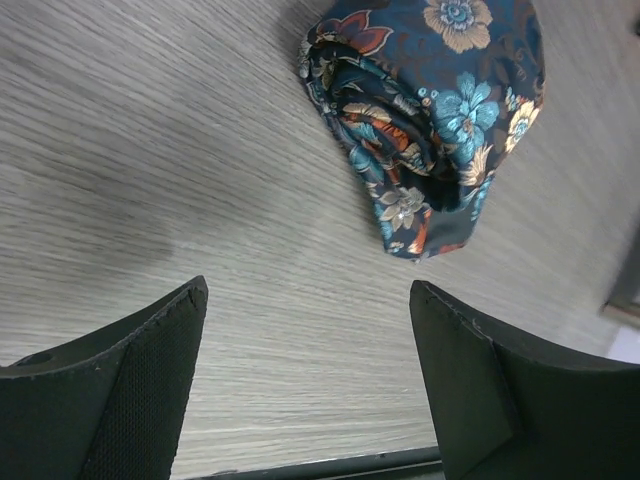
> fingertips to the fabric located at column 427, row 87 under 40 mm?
no
